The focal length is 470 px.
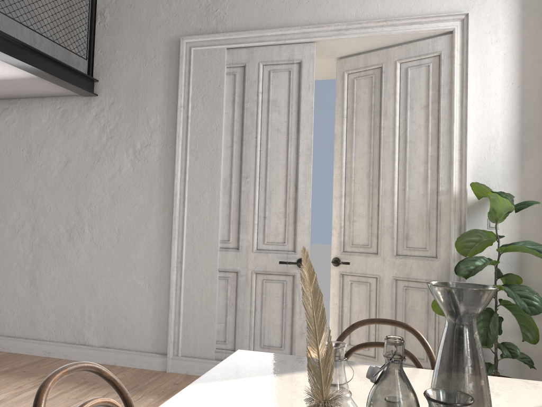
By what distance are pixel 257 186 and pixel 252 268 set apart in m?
0.69

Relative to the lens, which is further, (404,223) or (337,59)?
(337,59)

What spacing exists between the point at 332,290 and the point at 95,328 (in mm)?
2187

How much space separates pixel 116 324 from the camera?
4.23 m

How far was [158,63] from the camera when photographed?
14.0ft

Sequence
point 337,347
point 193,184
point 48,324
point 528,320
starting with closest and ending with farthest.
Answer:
1. point 337,347
2. point 528,320
3. point 193,184
4. point 48,324

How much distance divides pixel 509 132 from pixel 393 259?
4.23ft

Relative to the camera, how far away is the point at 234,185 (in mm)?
4042

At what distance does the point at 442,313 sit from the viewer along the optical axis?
10.9ft

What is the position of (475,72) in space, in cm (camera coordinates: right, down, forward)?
(154, -102, 354)

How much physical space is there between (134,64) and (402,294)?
312 cm

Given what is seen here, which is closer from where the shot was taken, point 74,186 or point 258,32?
point 258,32

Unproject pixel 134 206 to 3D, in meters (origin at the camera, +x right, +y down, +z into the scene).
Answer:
(-1.24, -0.01, 4.25)

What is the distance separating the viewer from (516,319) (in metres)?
3.10

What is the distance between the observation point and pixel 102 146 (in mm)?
4366

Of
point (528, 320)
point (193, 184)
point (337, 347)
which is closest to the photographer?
point (337, 347)

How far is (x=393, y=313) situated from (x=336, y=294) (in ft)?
1.74

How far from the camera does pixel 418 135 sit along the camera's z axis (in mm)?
3752

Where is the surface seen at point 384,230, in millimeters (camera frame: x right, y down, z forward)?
(931, 191, 3865)

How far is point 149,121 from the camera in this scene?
425 centimetres

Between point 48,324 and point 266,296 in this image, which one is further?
point 48,324

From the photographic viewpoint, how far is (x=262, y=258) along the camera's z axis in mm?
3918

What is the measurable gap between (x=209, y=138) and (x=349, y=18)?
1517 mm
